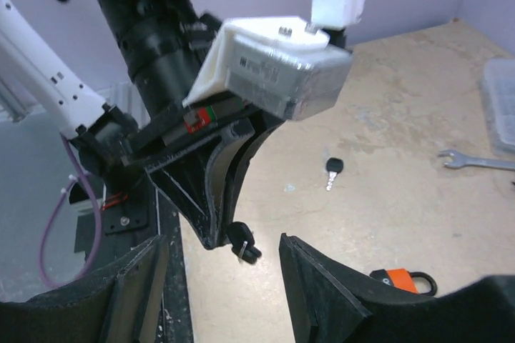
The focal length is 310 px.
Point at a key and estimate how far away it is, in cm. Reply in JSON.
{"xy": [335, 164], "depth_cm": 50.4}
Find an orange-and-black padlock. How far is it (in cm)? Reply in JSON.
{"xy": [398, 278], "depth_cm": 37.1}
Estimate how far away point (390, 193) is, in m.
0.465
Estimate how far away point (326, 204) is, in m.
0.469
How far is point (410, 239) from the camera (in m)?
0.419
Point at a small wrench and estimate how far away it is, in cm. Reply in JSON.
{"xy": [461, 161], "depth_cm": 47.6}
